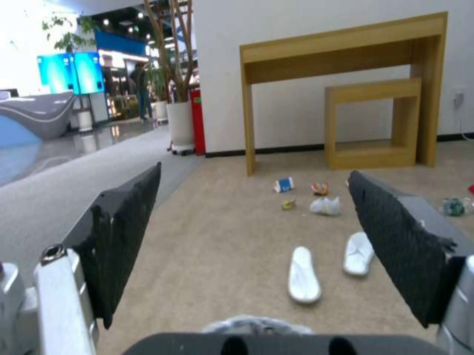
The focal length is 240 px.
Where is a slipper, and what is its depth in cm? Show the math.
Position in the image: (303, 285)
Edges: (289, 279), (313, 272)
Size in the image = √((313 − 289)² + (279 − 272)²) = 25 px
True size ≈ 8.3 cm
Distance from the camera = focal length × true size ÷ size in the image = 240 × 8.3 ÷ 25 = 79.7 cm
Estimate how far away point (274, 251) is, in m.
0.944
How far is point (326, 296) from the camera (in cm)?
71.7
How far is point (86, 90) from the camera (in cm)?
618.6
